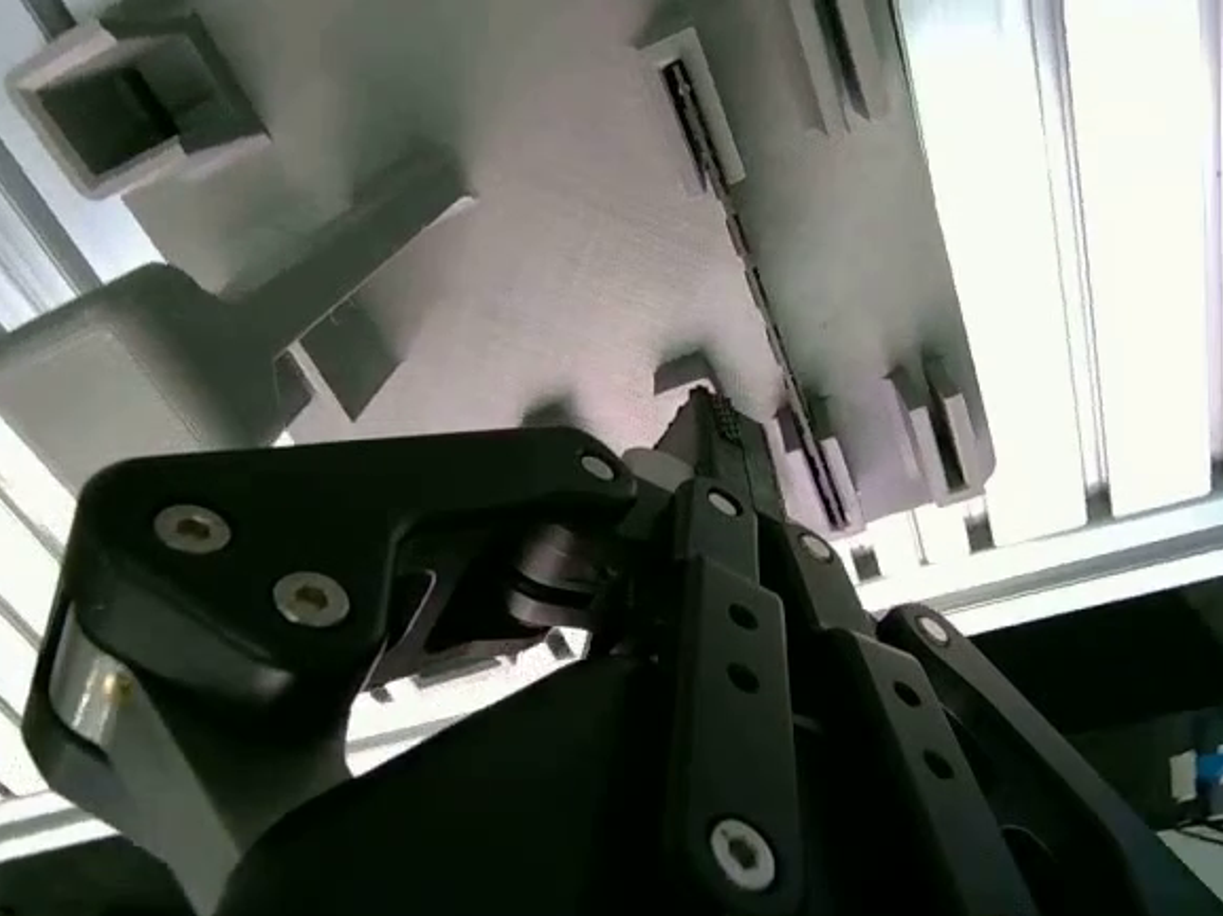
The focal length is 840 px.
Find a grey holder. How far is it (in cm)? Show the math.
Pixel: (134, 100)
Edge pixels: (47, 147), (223, 59)
Apparent size = sqrt((223 - 47)**2 + (147 - 59)**2) = 197 px
Actual size ~ 4.8 cm
Distance = focal length * actual size / apparent size = 840 * 4.8 / 197 = 20.5 cm
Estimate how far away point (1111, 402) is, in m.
0.259
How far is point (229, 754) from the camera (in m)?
0.072
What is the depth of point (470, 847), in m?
0.064
